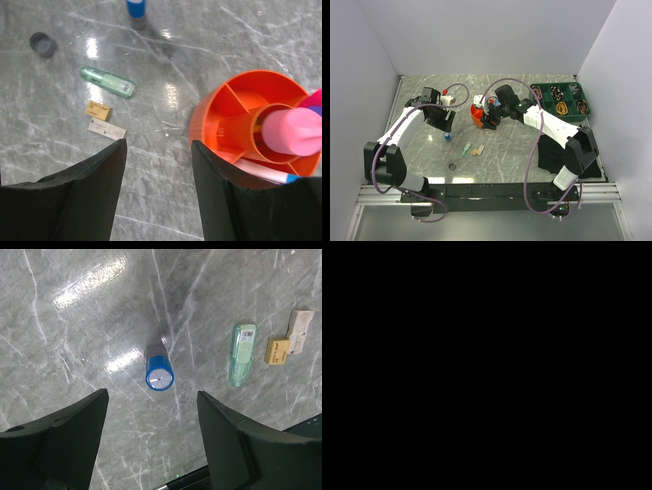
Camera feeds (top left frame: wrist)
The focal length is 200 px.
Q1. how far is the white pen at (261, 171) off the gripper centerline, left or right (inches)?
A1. right by 4.7

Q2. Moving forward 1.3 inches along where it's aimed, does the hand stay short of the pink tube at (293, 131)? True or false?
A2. False.

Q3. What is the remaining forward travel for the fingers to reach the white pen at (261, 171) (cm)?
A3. 2.2

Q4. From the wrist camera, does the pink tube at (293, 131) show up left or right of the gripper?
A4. right

